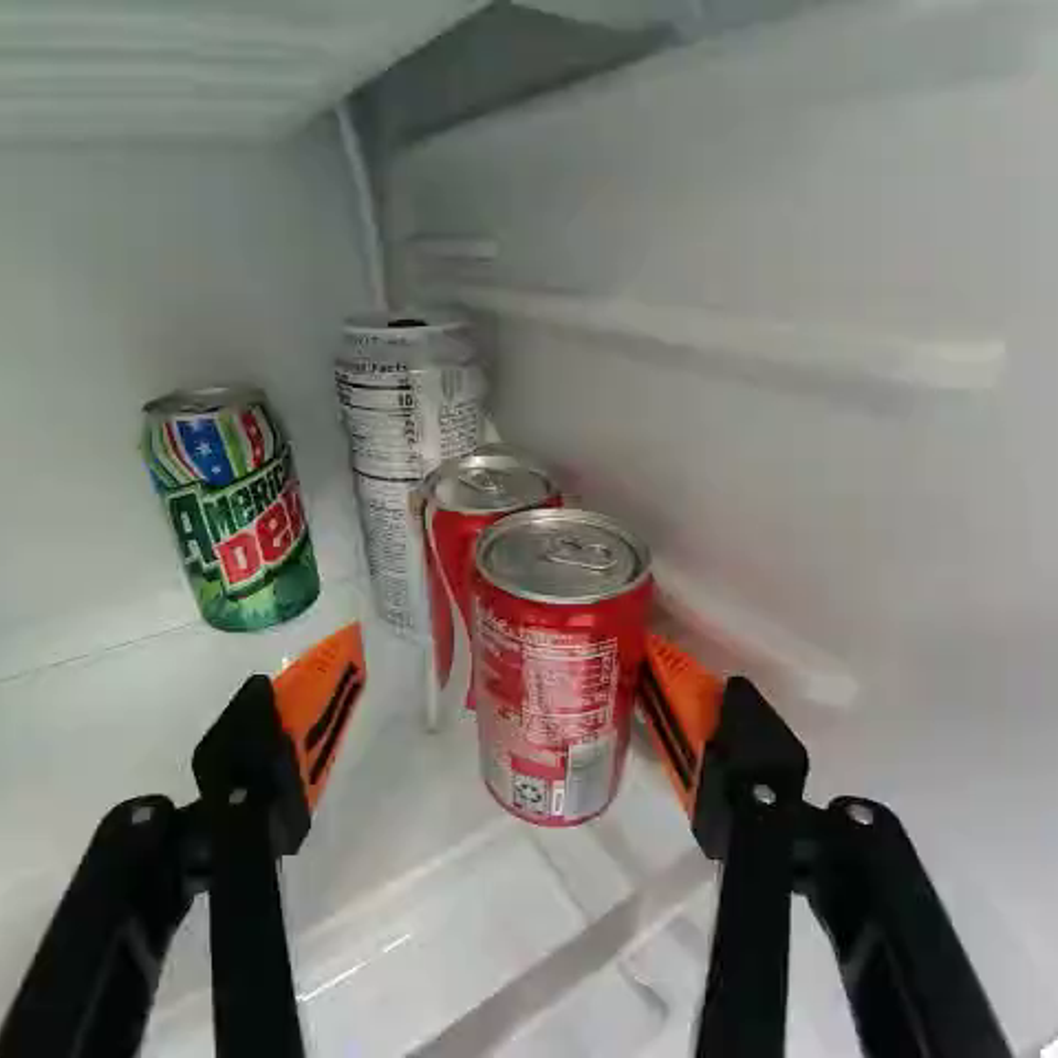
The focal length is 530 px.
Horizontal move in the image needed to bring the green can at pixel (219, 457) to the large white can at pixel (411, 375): right.
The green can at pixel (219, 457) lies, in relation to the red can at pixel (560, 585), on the left side of it in the image.
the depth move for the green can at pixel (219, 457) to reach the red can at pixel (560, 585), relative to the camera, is closer
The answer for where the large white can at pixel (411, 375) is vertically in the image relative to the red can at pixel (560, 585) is up.
